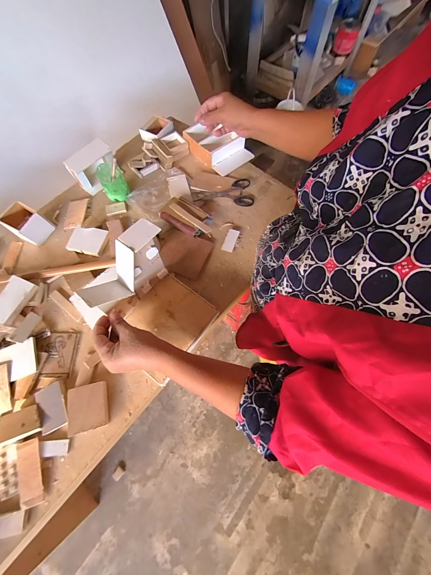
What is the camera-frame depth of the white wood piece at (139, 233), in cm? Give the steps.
Edge pixels: (126, 246), (152, 223)
Real span across the view ≈ 5.4 cm
Span in the image = √((152 − 126)² + (246 − 223)²) = 35 px
Focal length ≈ 230 px
Depth = focal length × real span ÷ span in the image = 230 × 5.4 ÷ 35 = 35.5 cm
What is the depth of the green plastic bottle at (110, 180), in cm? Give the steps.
Edge pixels: (102, 162), (123, 202)
Real span across the view ≈ 11.4 cm
Span in the image = √((123 − 102)² + (202 − 162)²) = 45 px
Depth = focal length × real span ÷ span in the image = 230 × 11.4 ÷ 45 = 58.3 cm
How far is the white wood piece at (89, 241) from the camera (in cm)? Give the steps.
Edge pixels: (70, 237), (105, 244)
Real span across the view ≈ 8.5 cm
Span in the image = √((105 − 70)² + (244 − 237)²) = 36 px
Depth = focal length × real span ÷ span in the image = 230 × 8.5 ÷ 36 = 54.3 cm
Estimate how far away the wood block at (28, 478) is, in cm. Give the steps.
Edge pixels: (26, 441), (32, 507)
Real span across the view ≈ 10.8 cm
Span in the image = √((32 − 26)² + (507 − 441)²) = 66 px
Depth = focal length × real span ÷ span in the image = 230 × 10.8 ÷ 66 = 37.6 cm
